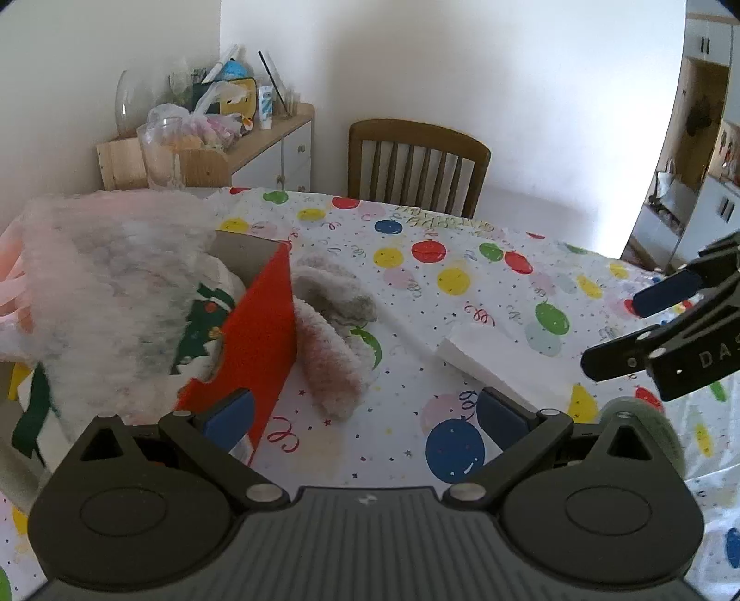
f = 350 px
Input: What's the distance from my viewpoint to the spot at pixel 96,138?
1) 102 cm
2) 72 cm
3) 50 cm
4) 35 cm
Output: 3
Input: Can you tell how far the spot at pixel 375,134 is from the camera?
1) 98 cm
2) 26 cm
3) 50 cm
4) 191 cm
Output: 1
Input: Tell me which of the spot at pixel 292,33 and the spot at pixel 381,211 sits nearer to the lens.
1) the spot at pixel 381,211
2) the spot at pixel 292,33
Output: 1
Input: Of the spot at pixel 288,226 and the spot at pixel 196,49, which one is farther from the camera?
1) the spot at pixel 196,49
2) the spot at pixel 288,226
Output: 1
